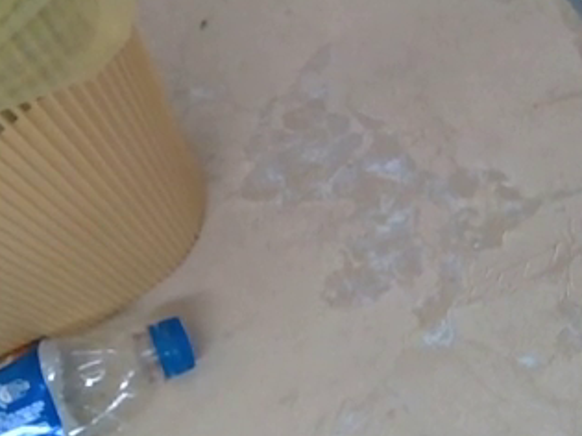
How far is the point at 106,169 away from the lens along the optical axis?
1.016 feet

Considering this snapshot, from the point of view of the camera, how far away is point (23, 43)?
213 mm

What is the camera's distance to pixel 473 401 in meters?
0.378

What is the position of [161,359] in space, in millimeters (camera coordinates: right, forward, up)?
(-68, 387, -74)

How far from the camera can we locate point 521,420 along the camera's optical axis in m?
0.371

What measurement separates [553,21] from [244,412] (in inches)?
11.97

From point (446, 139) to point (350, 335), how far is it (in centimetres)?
13.1

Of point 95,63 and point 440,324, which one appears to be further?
point 440,324

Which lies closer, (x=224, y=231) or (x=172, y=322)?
(x=172, y=322)

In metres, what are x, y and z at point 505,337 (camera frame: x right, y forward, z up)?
(0.113, 0.388, -0.062)

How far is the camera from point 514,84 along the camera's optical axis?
44.3 cm

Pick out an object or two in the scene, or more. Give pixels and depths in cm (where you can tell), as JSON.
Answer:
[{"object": "blue label", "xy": [10, 425], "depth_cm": 36.3}, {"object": "clear bottle", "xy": [63, 398]}]

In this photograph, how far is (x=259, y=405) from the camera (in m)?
0.393

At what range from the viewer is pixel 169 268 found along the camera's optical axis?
42.4 centimetres

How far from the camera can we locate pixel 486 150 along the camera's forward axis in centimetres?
42.9

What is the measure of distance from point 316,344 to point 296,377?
2.1 cm

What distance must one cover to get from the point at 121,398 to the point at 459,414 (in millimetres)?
181

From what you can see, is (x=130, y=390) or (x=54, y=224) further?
(x=130, y=390)
